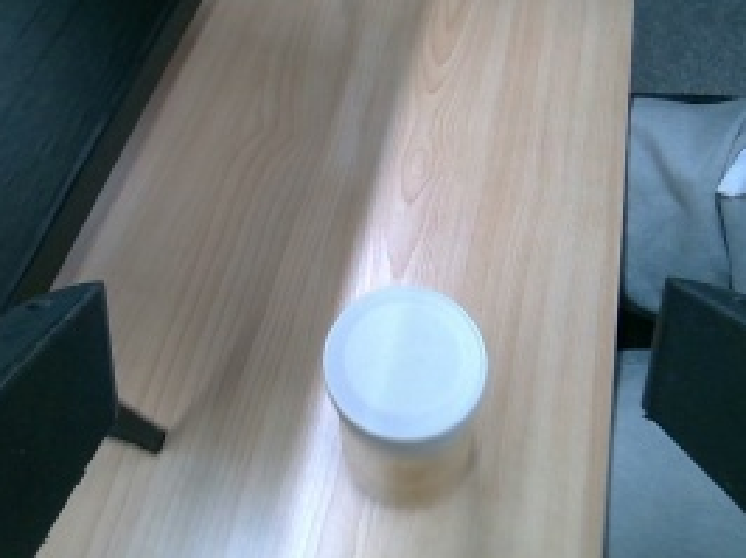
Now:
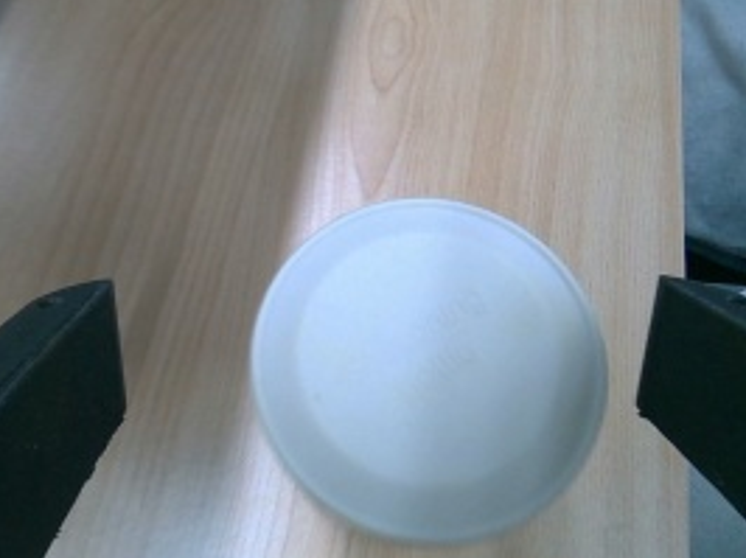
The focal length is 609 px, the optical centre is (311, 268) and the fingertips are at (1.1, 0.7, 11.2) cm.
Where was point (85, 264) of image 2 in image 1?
[200, 315]
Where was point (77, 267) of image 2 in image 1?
[194, 317]
